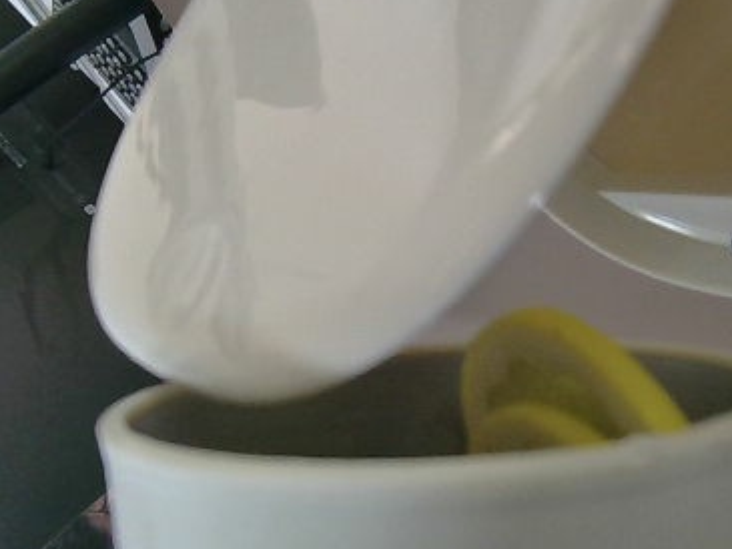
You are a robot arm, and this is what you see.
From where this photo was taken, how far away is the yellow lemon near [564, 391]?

6.3 inches

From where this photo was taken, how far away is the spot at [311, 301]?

5.1 inches

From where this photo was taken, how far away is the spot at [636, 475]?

3.7 inches

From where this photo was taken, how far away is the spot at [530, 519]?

3.5 inches

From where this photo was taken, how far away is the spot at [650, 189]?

8.0 inches

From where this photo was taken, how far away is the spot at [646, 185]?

8.1 inches

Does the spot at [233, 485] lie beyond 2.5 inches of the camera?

yes

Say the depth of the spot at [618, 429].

5.9 inches

